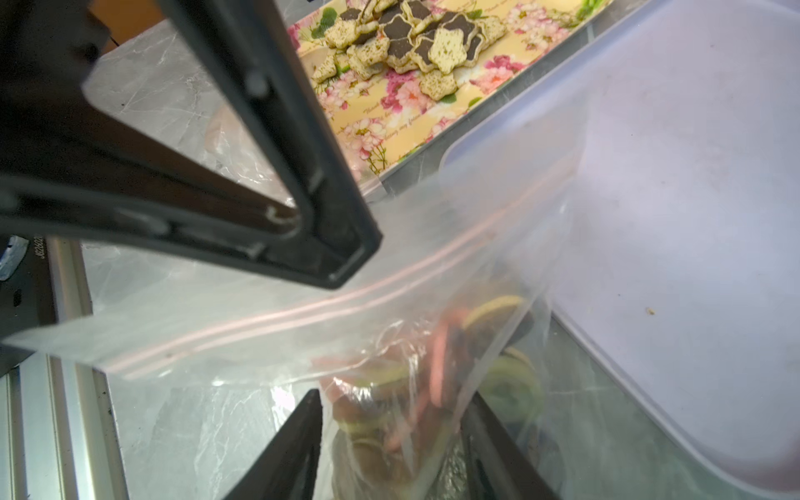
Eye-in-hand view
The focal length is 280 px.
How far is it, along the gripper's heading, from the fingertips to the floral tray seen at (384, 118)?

About 19.4 centimetres along the axis.

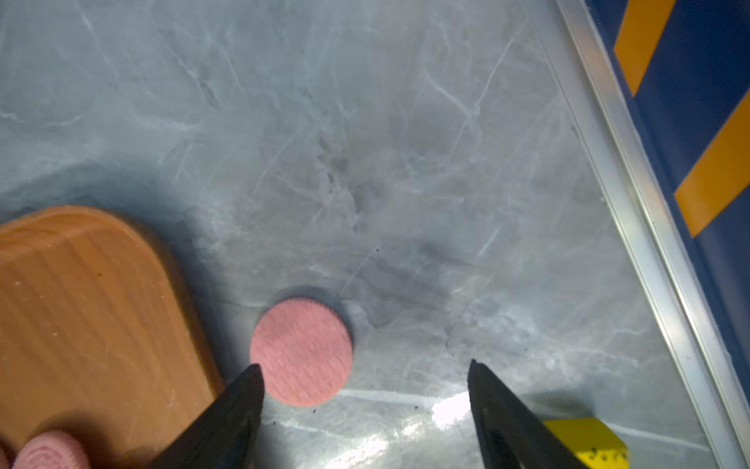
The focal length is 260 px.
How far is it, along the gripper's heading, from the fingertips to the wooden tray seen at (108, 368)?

About 1.2 centimetres along the axis.

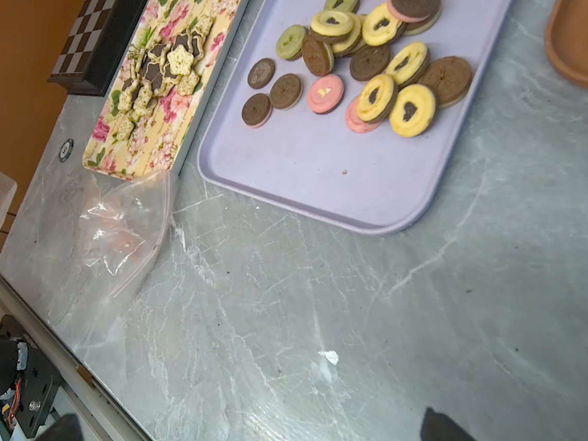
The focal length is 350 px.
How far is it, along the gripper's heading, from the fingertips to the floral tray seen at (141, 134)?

About 38.4 centimetres along the axis.

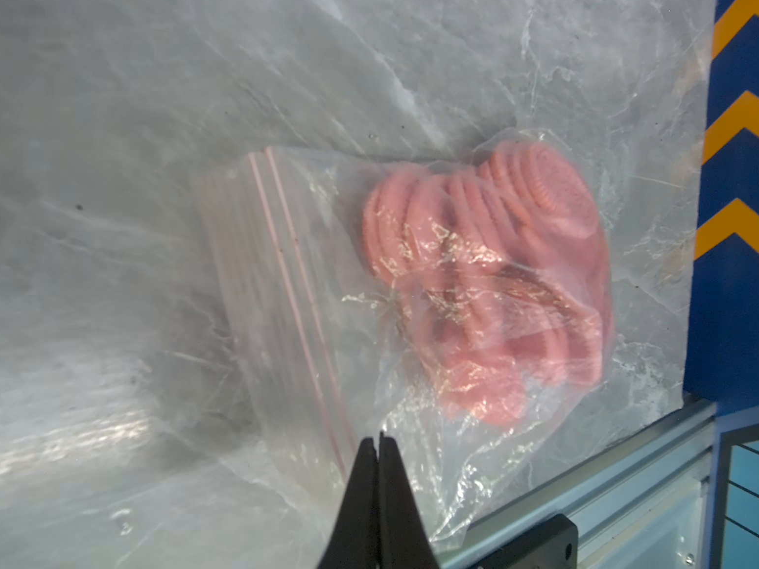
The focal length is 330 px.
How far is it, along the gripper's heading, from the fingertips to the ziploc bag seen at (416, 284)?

About 4.0 centimetres along the axis.

